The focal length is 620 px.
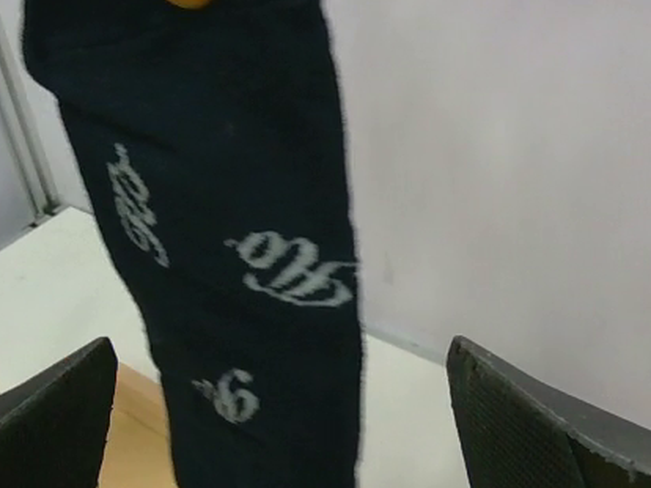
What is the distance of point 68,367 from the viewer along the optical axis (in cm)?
11.9

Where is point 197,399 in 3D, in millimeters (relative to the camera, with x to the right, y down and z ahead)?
(-40, 48, 185)

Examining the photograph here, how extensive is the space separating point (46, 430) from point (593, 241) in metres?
0.424

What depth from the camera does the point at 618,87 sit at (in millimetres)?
392

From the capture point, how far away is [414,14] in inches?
17.11

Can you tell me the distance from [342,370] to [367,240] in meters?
0.400

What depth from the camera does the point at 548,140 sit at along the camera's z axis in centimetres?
43.1

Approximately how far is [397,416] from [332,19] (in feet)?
1.055

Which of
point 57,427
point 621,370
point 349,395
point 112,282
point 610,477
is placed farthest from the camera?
point 112,282

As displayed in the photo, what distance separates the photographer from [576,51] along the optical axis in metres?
0.394

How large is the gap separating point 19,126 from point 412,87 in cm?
51.5

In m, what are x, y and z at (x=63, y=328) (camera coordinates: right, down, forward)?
(-0.263, 0.084, 0.597)

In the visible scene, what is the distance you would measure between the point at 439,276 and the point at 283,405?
385mm

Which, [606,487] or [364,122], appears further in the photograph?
[364,122]

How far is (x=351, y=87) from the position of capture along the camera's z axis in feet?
1.606

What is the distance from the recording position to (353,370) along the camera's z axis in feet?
0.543

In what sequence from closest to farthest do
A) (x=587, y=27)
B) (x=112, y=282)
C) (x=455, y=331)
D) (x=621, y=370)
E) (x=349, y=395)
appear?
(x=349, y=395), (x=587, y=27), (x=621, y=370), (x=455, y=331), (x=112, y=282)

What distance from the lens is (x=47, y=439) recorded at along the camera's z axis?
103 mm

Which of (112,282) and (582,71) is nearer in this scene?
(582,71)

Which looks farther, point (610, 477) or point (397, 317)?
point (397, 317)

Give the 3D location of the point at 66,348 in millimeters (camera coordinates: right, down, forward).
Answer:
(-250, 101, 576)

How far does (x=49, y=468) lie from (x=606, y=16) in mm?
387

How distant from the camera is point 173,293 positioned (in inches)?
6.53
